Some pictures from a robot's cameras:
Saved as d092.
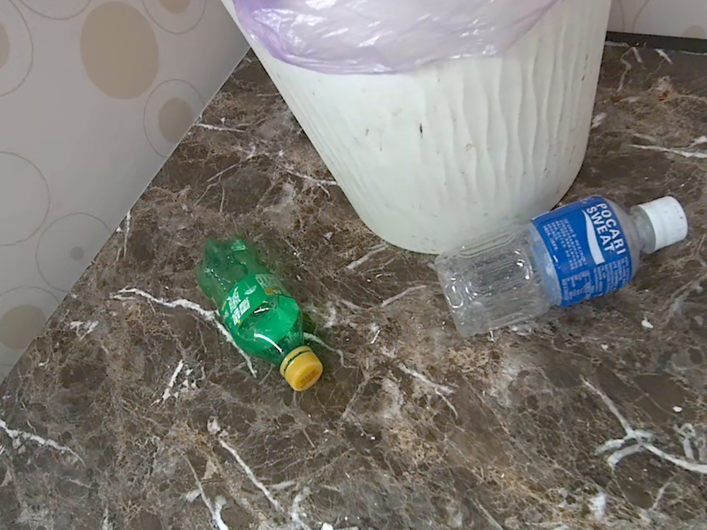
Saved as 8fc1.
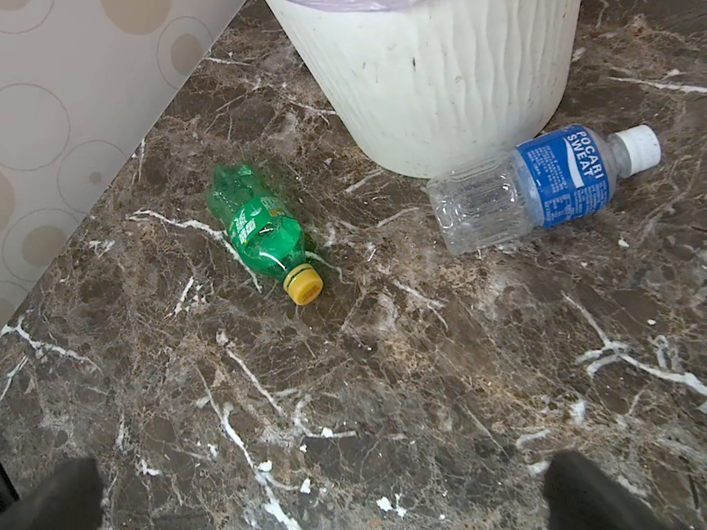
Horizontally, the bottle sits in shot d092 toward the right.
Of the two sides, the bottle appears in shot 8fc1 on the right.
